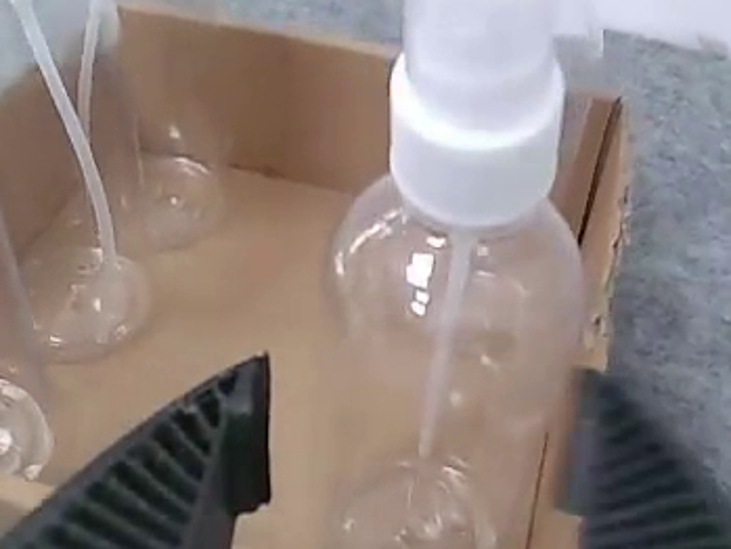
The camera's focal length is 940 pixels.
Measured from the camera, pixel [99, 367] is 28.8 cm away.
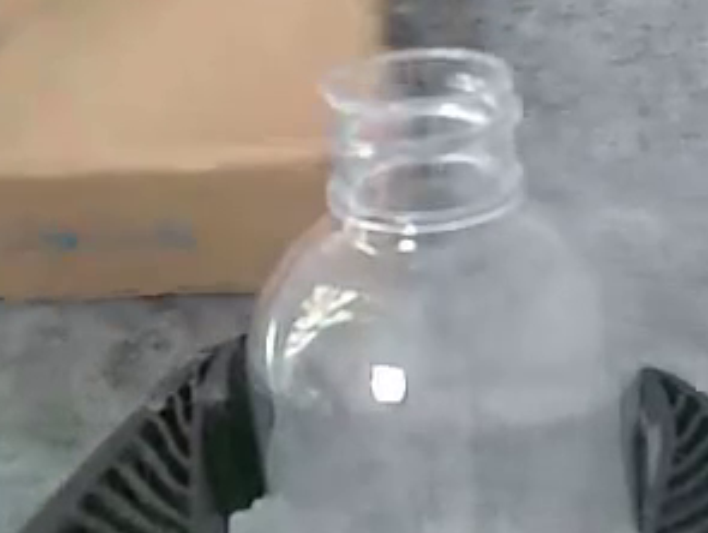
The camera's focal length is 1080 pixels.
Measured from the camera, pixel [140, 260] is 23.2 cm away.
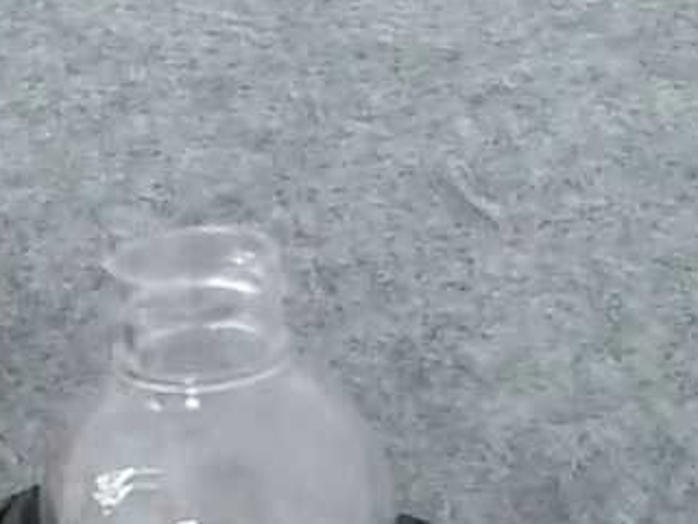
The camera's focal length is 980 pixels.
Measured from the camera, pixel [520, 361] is 26.4 cm away.
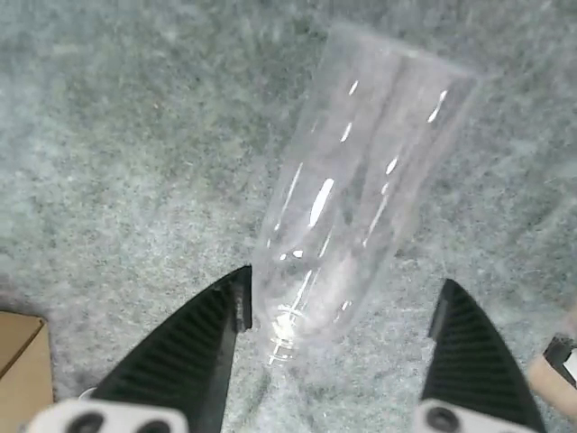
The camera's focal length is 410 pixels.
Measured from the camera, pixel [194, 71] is 13.3 cm away.
